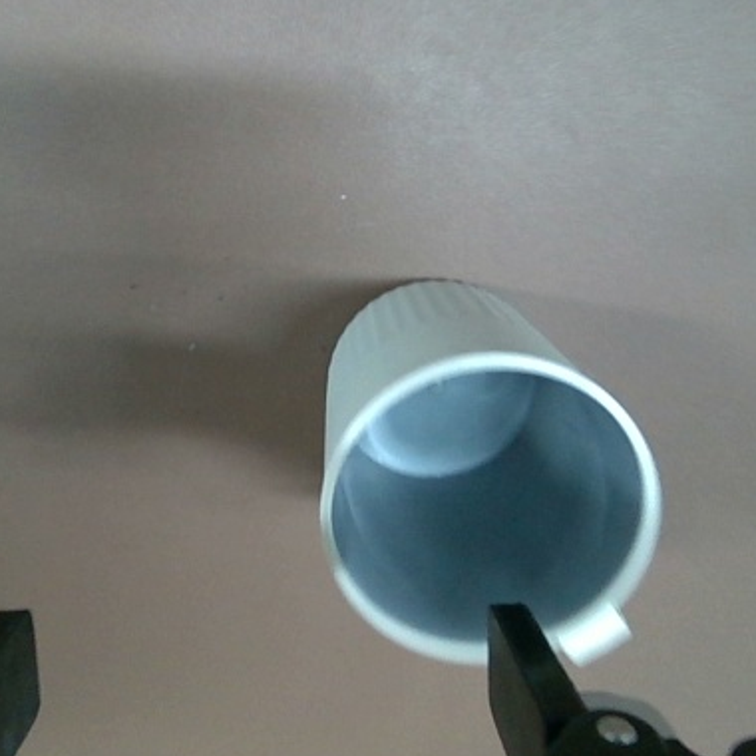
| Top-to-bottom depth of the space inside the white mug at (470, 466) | 92 millimetres |
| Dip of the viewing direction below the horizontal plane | 69° |
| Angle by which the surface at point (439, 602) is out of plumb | 3° |
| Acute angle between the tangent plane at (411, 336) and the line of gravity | 2° |
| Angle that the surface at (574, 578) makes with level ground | 86° |
